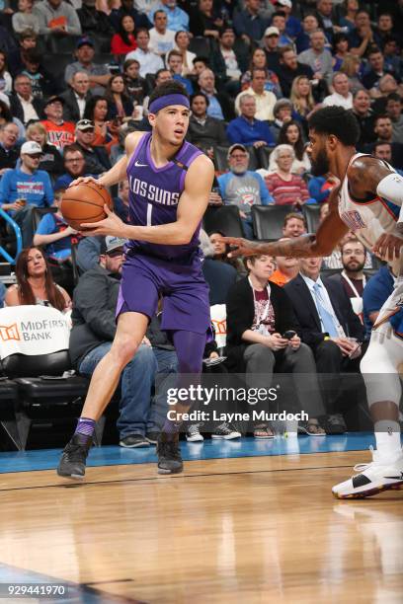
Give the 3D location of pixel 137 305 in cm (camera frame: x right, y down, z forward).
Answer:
(-35, 2, 565)

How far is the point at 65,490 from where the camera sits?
5.33m

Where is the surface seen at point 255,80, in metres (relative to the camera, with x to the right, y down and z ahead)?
(0.71, -2.93, 13.66)

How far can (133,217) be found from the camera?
5.93 metres

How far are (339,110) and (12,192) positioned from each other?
546 cm

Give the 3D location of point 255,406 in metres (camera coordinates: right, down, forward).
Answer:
(0.43, 0.83, 8.26)

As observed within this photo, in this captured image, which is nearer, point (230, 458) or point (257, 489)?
point (257, 489)

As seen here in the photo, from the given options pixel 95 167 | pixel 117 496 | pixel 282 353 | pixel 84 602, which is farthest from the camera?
pixel 95 167

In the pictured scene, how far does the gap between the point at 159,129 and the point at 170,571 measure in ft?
9.90

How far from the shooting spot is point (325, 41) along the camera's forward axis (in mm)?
16234

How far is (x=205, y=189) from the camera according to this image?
5.73 metres

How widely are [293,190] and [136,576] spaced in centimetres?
868

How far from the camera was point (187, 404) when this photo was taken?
5.97m

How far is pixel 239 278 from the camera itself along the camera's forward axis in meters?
8.86

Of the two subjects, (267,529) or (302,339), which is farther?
(302,339)

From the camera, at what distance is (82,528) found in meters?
4.25

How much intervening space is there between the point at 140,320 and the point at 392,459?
1.60 m

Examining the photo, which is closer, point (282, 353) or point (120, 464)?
point (120, 464)

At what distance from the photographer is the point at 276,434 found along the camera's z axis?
8000 mm

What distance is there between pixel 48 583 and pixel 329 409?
531 centimetres

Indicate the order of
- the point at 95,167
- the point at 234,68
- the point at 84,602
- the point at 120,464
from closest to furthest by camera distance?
the point at 84,602
the point at 120,464
the point at 95,167
the point at 234,68

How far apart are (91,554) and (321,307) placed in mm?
5280

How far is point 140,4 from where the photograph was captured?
586 inches
